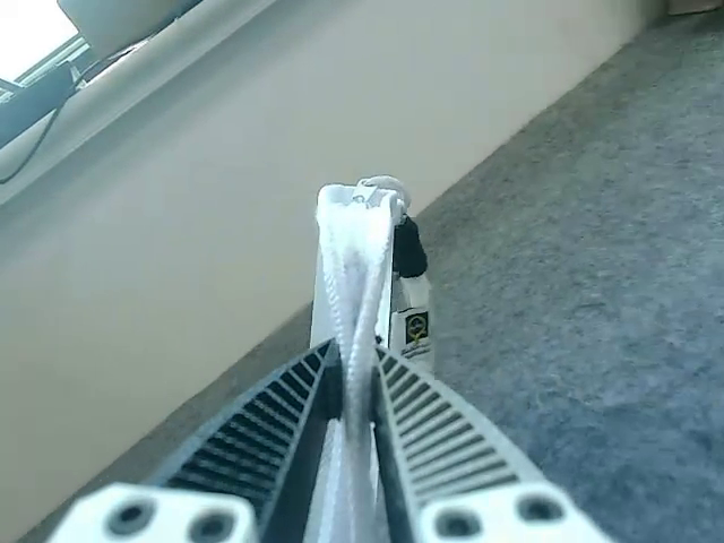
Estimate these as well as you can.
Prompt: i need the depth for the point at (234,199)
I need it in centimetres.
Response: 46.8 centimetres from the camera.

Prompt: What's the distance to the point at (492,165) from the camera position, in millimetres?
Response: Estimated at 526 millimetres.

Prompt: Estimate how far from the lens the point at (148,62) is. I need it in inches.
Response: The depth is 15.1 inches.

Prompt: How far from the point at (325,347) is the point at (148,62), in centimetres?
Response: About 34.3 centimetres, straight-line.

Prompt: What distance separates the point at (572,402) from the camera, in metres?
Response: Estimated at 0.273 metres.

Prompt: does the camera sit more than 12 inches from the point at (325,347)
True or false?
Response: False.

